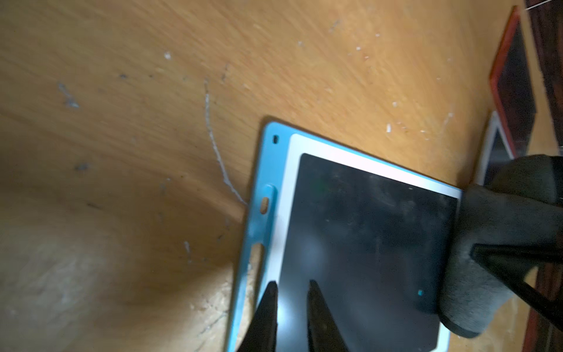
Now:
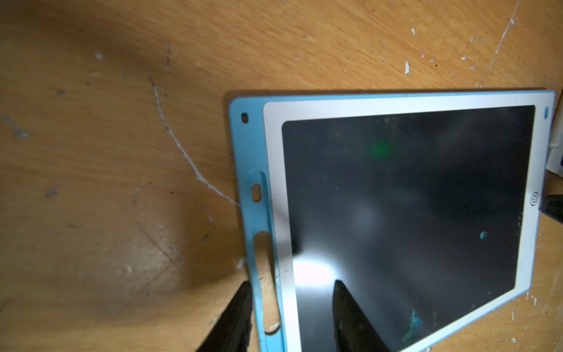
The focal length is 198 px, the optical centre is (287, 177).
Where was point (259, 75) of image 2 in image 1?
[289, 107]
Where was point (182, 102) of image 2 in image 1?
[227, 112]
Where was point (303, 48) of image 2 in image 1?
[324, 95]
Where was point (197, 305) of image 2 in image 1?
[194, 309]
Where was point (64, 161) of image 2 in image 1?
[106, 139]
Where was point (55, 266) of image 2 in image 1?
[58, 246]
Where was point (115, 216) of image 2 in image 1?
[139, 203]
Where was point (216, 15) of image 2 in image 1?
[268, 53]
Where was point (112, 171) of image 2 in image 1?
[149, 158]
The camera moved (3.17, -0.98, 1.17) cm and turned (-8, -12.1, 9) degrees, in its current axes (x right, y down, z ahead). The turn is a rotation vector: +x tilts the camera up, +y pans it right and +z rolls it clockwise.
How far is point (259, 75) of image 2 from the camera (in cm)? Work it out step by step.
Match in image 1: (289, 107)
Lens distortion: small, but non-square pixels can throw off triangulation
Estimated depth ≈ 9.7 cm
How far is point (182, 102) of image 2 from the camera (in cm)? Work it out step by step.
Match in image 1: (227, 112)
Lens distortion: small
Corrected for the turn = (227, 112) rotated by (8, 12.1, -9) degrees = (257, 91)
Parallax in x = 257 - 182 = 75 px
Pixels from centre = 257 - 287 = -30 px
Depth = (focal length × move right - pixels from centre × move ahead) / parallax = (198 × 3.17 - (-30) × 1.17) / 75 = (627.66 - (-35.1)) / 75 = 662.76 / 75 = 8.8 cm
